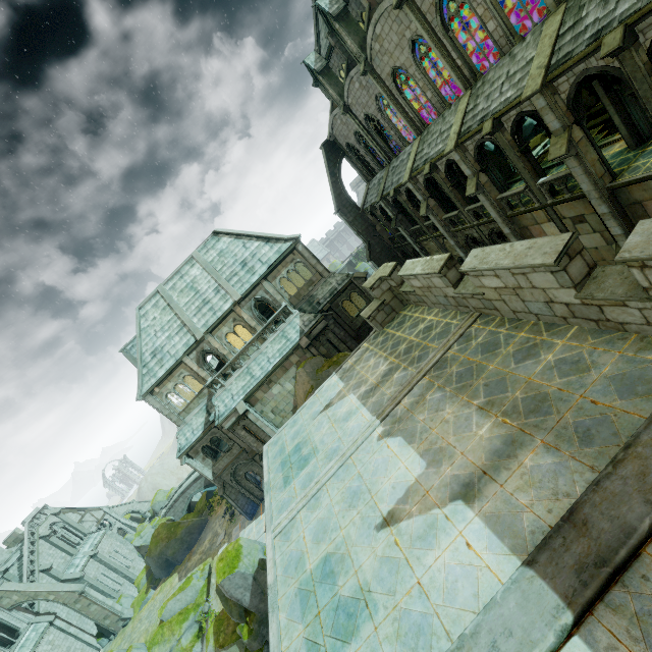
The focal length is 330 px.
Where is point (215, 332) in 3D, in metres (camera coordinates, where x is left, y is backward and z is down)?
(9.37, -27.64, 0.56)

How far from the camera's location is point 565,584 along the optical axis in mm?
3828

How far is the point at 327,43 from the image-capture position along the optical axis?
30.8 meters

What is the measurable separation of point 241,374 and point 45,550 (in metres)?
35.2

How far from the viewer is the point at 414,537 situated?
5.72 meters

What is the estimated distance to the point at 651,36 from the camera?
10469 millimetres

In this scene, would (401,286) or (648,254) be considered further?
(401,286)

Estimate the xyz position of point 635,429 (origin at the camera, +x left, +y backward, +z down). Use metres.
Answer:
(-4.23, -4.46, 1.41)

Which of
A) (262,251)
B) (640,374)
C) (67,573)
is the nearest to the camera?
(640,374)

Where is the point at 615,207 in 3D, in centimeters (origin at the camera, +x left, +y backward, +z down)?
(-1316, -1480, -539)

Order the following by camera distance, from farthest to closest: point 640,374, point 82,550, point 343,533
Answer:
point 82,550, point 343,533, point 640,374

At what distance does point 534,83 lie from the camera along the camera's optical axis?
13.6 metres

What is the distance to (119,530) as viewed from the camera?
165 feet

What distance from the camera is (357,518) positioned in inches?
277

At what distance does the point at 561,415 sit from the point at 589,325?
78.7 inches

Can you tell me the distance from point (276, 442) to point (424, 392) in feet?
23.8

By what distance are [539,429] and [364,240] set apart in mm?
33666

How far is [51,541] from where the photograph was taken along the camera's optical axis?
38.0 m

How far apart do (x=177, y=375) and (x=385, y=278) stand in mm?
21449

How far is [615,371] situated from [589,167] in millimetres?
13747

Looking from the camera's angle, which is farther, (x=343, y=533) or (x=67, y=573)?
(x=67, y=573)

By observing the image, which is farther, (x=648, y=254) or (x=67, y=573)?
(x=67, y=573)

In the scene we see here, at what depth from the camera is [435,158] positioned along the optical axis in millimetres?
21641
